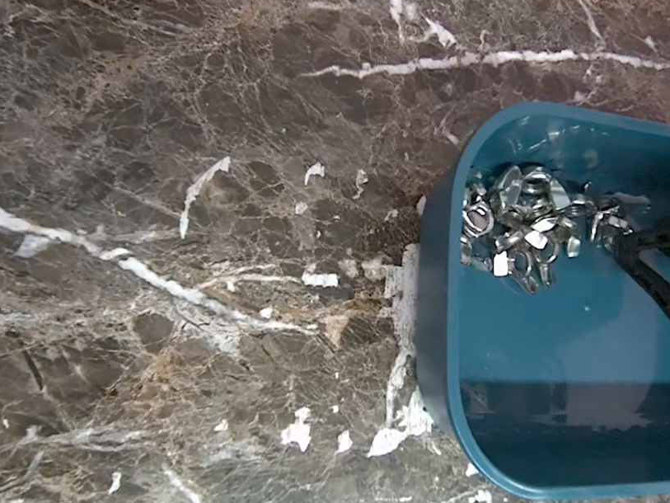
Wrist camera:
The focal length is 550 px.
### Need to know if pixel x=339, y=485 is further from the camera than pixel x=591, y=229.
no

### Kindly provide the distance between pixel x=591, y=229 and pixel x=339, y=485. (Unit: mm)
approximately 194 millimetres

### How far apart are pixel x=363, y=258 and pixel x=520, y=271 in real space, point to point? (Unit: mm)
approximately 88 millimetres

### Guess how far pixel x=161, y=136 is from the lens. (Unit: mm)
approximately 268 millimetres

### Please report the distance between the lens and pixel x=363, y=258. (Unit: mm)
approximately 285 millimetres

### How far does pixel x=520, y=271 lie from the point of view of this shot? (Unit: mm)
approximately 295 millimetres

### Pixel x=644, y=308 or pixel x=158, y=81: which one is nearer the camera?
pixel x=158, y=81

